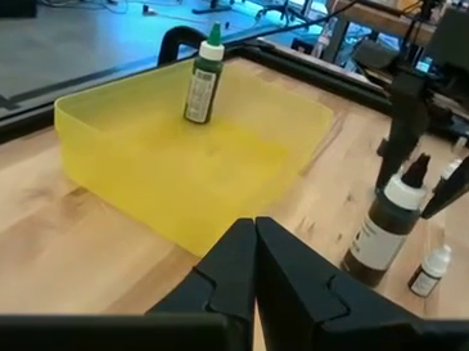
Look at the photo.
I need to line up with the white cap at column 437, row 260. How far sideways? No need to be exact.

right 17 centimetres

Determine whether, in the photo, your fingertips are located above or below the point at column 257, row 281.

above

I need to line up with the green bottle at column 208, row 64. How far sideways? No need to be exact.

left 2 centimetres

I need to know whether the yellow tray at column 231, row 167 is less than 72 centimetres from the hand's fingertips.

yes

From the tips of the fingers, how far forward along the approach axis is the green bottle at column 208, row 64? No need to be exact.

approx. 40 centimetres

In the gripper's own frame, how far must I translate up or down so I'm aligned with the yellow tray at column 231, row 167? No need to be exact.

down 10 centimetres

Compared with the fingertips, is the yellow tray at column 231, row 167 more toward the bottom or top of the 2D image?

top

